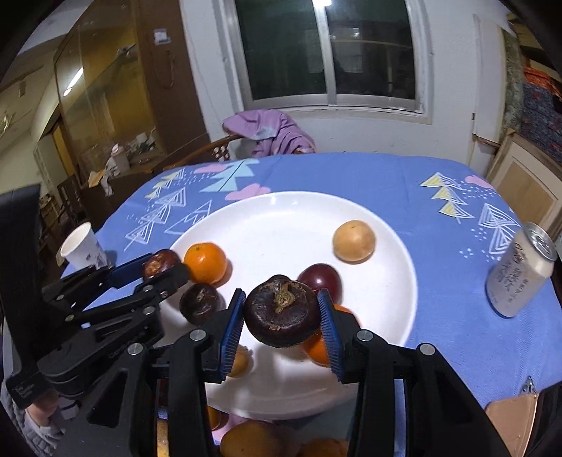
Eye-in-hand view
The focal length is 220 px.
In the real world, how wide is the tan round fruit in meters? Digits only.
0.04
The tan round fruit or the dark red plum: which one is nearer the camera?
dark red plum
